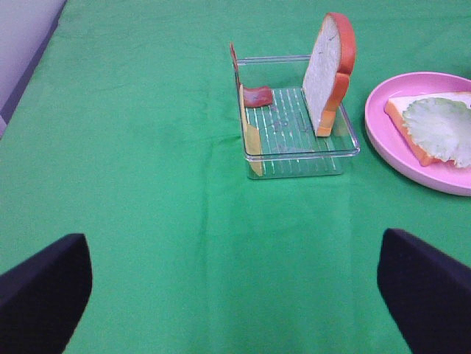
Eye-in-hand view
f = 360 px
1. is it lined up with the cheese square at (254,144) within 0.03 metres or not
No.
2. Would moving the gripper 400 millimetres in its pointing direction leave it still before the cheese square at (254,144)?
No.
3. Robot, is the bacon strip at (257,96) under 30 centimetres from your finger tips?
No.
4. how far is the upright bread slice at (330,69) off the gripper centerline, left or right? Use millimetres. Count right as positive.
+119
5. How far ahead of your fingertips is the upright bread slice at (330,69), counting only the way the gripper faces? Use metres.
0.338
